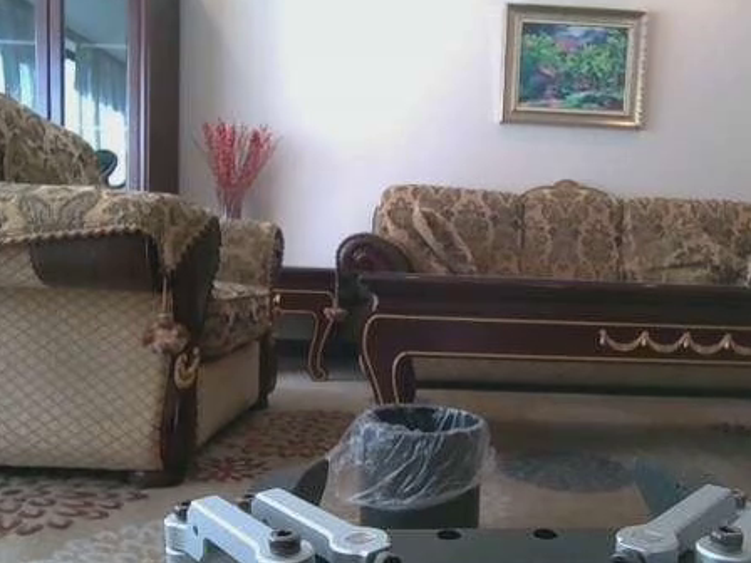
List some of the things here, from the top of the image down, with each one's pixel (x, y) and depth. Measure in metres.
framed painting: [577, 66]; 3.695 m
red decorative plant: [237, 154]; 3.578 m
wooden side table: [300, 290]; 2.939 m
black trash can: [409, 466]; 1.090 m

